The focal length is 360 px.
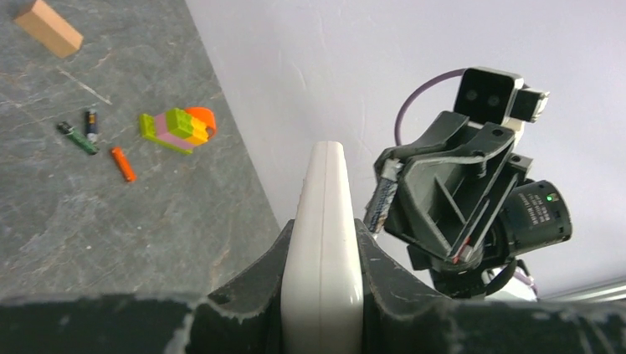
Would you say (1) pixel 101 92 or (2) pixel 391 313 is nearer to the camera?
(2) pixel 391 313

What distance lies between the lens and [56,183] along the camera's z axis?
351 millimetres

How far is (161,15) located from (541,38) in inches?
27.97

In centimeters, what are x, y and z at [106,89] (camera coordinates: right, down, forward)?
(-25.4, -10.7, 45.7)

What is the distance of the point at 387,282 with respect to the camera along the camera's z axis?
0.271ft

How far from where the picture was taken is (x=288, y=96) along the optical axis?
795 millimetres

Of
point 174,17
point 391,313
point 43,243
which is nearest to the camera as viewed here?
point 391,313

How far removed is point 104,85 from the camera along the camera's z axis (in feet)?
1.494

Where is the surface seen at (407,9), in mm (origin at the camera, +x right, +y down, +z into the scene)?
(189, -335, 717)

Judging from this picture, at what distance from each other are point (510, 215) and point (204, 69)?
63.2 cm

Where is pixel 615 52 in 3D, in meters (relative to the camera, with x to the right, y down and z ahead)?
(0.581, -0.239, 0.663)

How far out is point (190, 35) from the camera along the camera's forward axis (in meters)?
0.726

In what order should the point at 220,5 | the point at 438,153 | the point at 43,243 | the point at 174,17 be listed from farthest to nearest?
the point at 220,5 → the point at 174,17 → the point at 43,243 → the point at 438,153

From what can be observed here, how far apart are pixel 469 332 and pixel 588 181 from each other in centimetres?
88.8

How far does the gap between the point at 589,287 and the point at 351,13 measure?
789 millimetres

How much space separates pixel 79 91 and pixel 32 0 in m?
0.101

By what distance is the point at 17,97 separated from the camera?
0.345m

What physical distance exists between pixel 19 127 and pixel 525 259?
0.895m

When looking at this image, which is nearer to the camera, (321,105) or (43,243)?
(43,243)

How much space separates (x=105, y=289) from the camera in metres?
0.361

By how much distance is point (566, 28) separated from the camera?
670 mm

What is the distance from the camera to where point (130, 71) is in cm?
51.4
